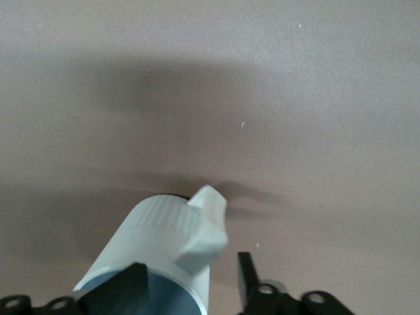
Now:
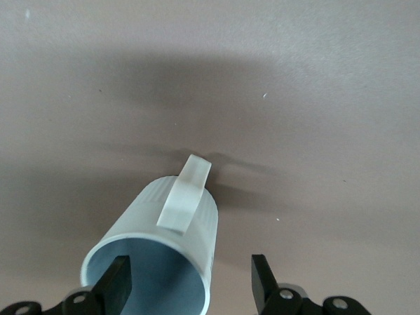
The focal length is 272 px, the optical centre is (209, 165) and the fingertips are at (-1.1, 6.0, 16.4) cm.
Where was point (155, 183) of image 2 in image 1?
[146, 203]
